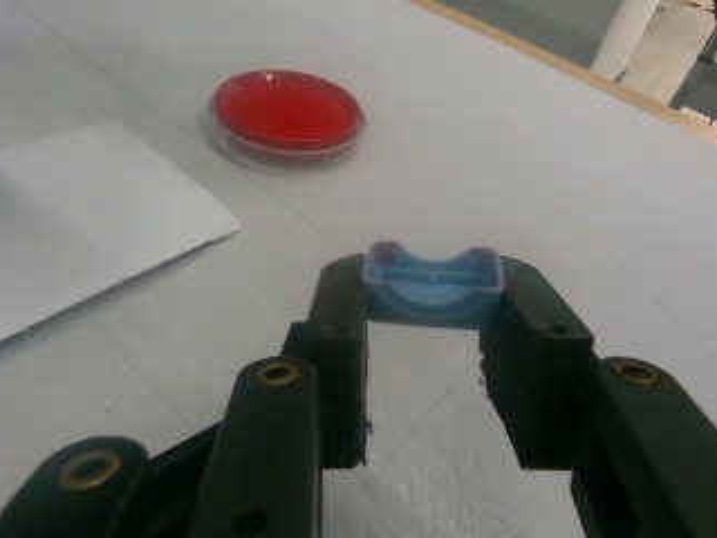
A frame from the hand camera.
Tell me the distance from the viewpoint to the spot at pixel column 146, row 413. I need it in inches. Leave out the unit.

5.7

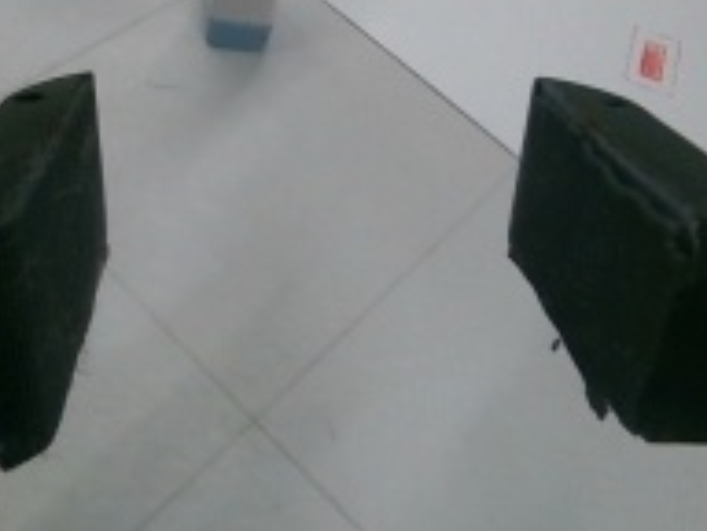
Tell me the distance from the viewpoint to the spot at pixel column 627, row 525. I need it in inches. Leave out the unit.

6.4

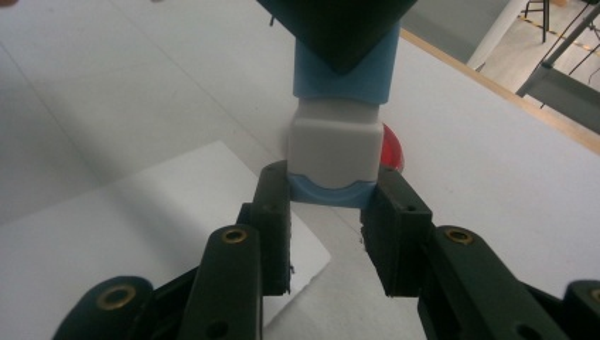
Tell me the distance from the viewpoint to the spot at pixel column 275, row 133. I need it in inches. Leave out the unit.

8.5

